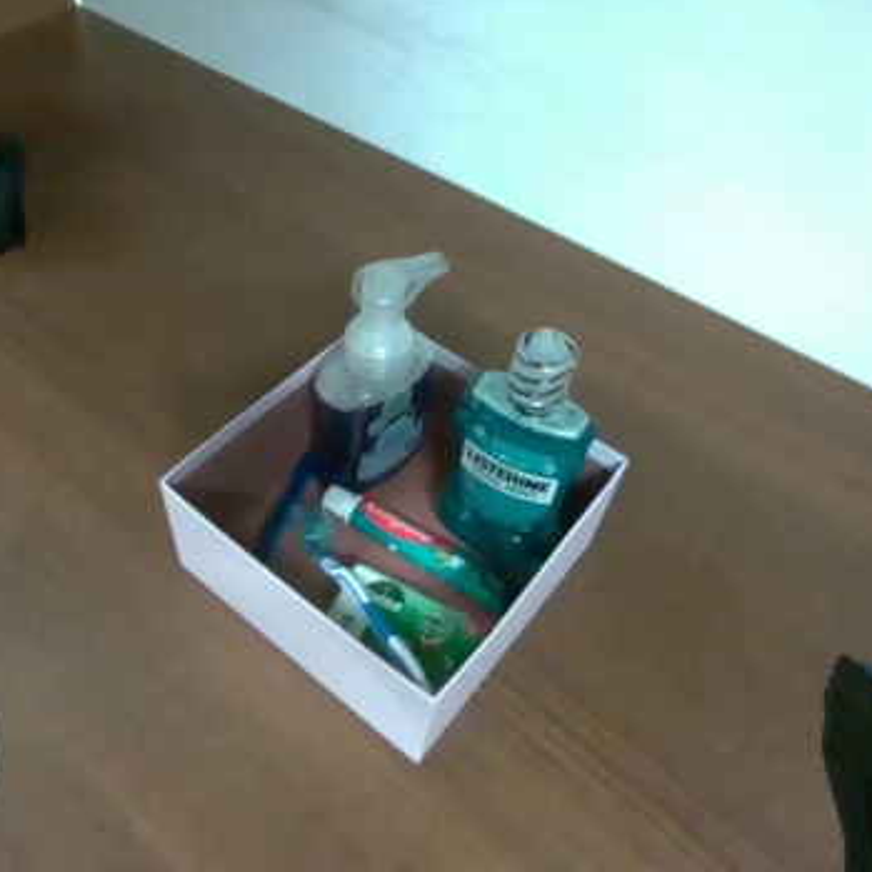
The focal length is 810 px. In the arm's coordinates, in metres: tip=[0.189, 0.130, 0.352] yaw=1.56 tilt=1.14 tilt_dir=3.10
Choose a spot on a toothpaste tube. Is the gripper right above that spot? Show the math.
Toothpaste tube: at (366, 513)
Where the gripper would land: below the picture
Gap right in the picture ≈ 0.012 m
Gap up in the picture ≈ 0.263 m
Picture right, in the arm's axes = (cos(yaw), sin(yaw)) = (cos(1.56), sin(1.56)) = (0.011, 1.000)
Picture up, in the arm's axes = (-sin(yaw), cos(yaw)) = (-1.000, 0.011)
Move = gap right · picture right + gap up · picture up = 0.012 · (0.011, 1.000) + 0.263 · (-1.000, 0.011) = (-0.263, 0.015) m
Target = tip + move = (0.189, 0.130) + (-0.263, 0.015) = (-0.074, 0.145) m
Length of the move = √((-0.263)² + 0.015²) = 0.263 m
Lined up (within 0.02 m)? 0.263 ≥ 0.02, so no
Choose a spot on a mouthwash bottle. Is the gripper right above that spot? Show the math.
Mouthwash bottle: at (525, 431)
Where the gripper would land: below the picture
Gap right in the picture ≈ 0.091 m
Gap up in the picture ≈ 0.244 m
Picture right, in the arm's axes = (cos(yaw), sin(yaw)) = (cos(1.56), sin(1.56)) = (0.011, 1.000)
Picture up, in the arm's axes = (-sin(yaw), cos(yaw)) = (-1.000, 0.011)
Move = gap right · picture right + gap up · picture up = 0.091 · (0.011, 1.000) + 0.244 · (-1.000, 0.011) = (-0.243, 0.094) m
Target = tip + move = (0.189, 0.130) + (-0.243, 0.094) = (-0.054, 0.224) m
Length of the move = √((-0.243)² + 0.094²) = 0.261 m
Lined up (within 0.02 m)? 0.261 ≥ 0.02, so no
